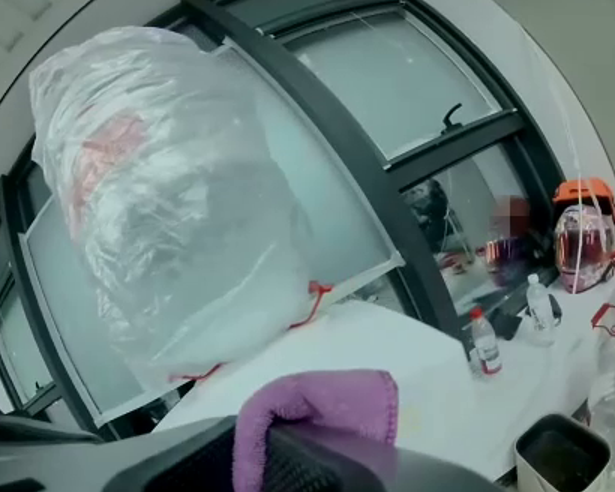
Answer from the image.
> Depth of the cloth near x=351, y=401 from the viewer (m)? No need to be exact. Answer in JSON.
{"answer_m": 0.08}
> checking depth order, the surface at x=432, y=197 or the surface at x=240, y=114 nearer the camera? Answer in JSON.
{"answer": "surface at x=240, y=114"}
> Depth estimate for the surface at x=153, y=284, please. (Unit: m) No need to be exact. Answer in JSON.
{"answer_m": 0.14}
> I want to know how far the surface at x=342, y=230 is from the camera. (Unit: m) No need to be exact. Answer in JSON.
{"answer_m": 0.81}
> Camera-to-surface at x=65, y=287 range (m)? No need to be exact. Answer in JSON.
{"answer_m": 0.73}
> Give me the depth of the surface at x=99, y=240. (Unit: m) No need to be exact. Answer in JSON.
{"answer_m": 0.14}
> I want to know how far the surface at x=242, y=231 is from the camera. (Unit: m) No need to be exact. Answer in JSON.
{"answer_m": 0.17}
